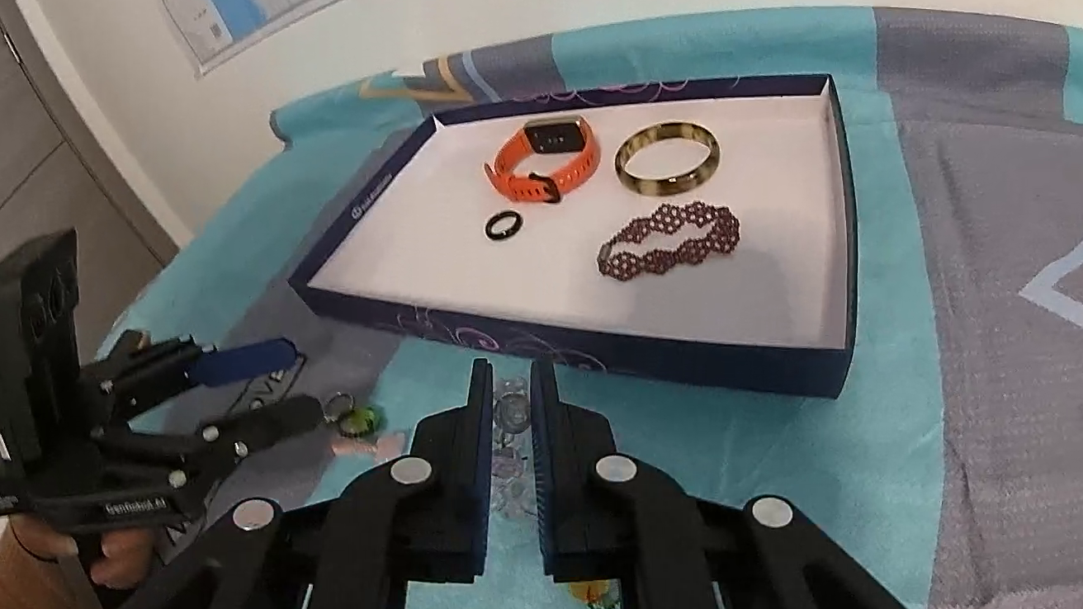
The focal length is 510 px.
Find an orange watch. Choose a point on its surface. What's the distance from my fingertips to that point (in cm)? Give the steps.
Where the fingertips would meet: at (511, 388), depth ≈ 12.9 cm
Orange watch: at (555, 134), depth ≈ 32.3 cm
Ahead = object depth - fingertip depth = 32.3 - 12.9 = 19.4 cm
Right of the fingertips ≈ 3.1 cm
Down from the fingertips ≈ -11.1 cm
Distance = √(ahead² + right² + down²) = √(19.4² + 3.1² + (-11.1)²) = 22.6 cm
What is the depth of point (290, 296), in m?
0.34
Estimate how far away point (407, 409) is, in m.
0.23
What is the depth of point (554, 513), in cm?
7.0
